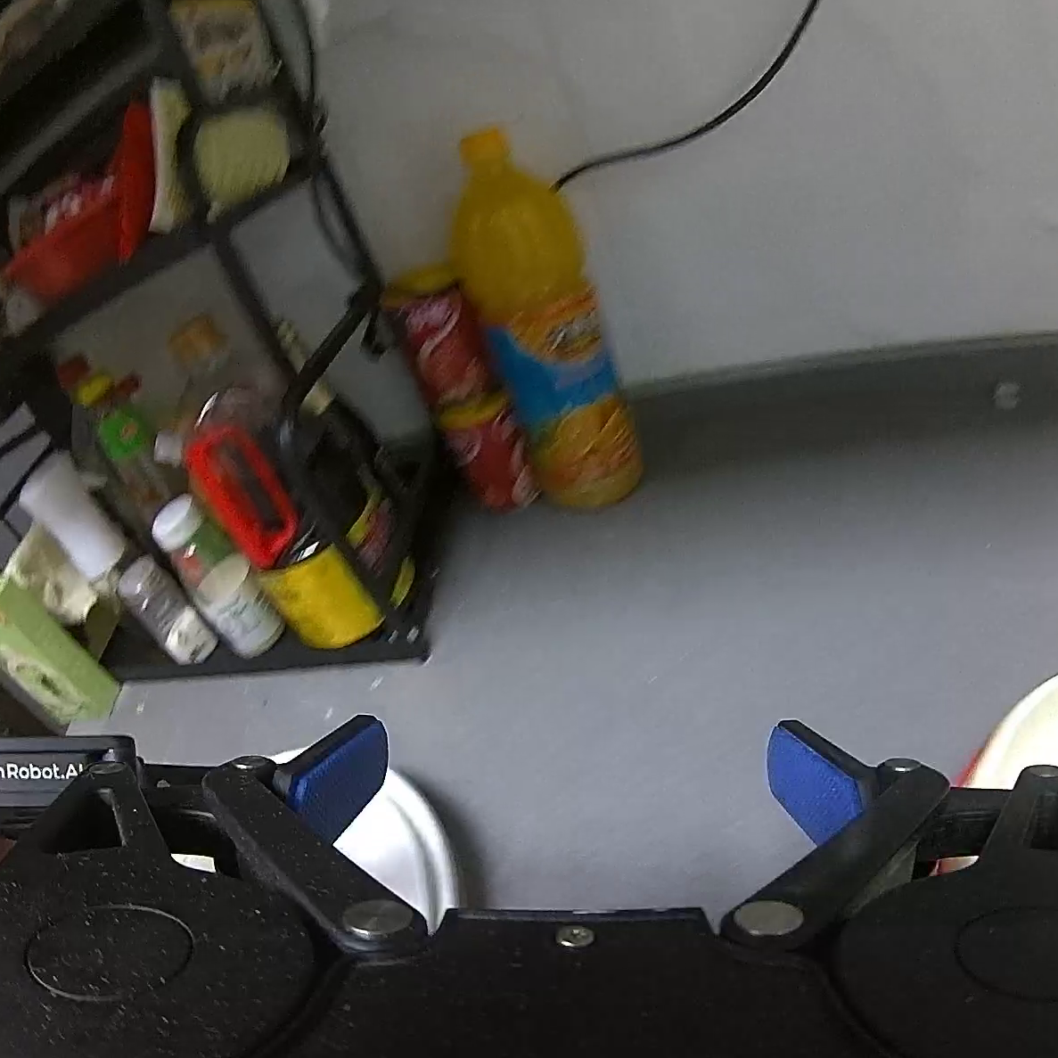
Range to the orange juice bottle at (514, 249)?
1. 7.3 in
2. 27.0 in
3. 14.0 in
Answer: 3. 14.0 in
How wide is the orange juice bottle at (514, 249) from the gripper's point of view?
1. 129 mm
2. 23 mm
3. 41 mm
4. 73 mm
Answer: 4. 73 mm
